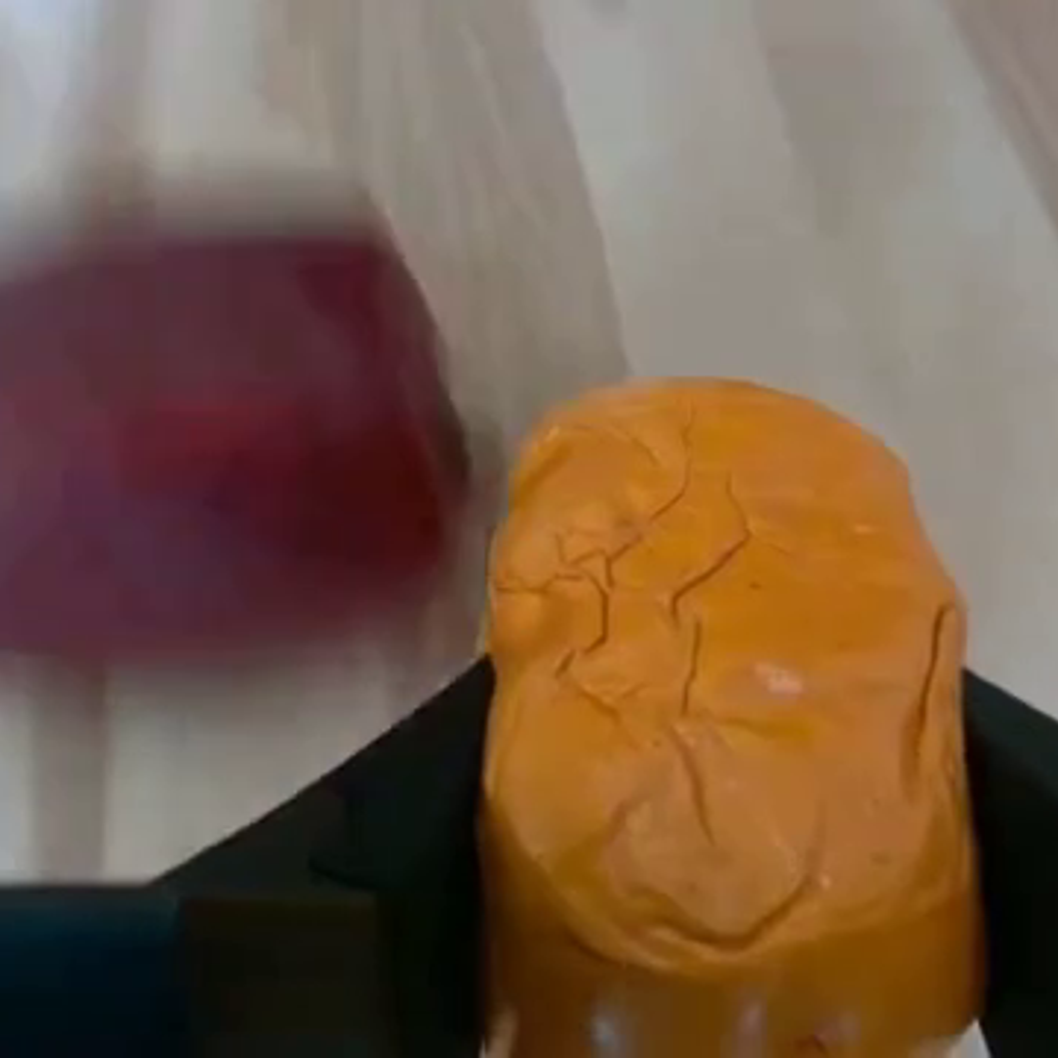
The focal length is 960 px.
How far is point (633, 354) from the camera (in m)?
0.175
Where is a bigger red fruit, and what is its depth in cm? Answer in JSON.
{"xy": [139, 480], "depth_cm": 10.8}
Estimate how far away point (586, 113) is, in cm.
20.5
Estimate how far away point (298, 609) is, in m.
0.118
